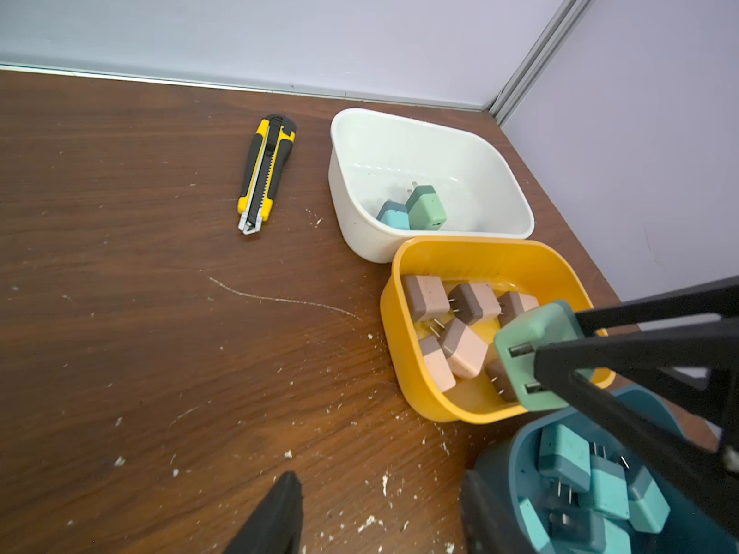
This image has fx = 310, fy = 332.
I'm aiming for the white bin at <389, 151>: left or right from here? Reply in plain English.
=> Right, no doubt.
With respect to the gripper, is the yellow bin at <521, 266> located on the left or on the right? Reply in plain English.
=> Right, that's it.
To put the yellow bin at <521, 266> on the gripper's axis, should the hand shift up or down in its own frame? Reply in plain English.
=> You'd move down.
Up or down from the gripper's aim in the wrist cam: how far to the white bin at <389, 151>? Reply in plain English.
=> Around 6.8 cm up, I think.
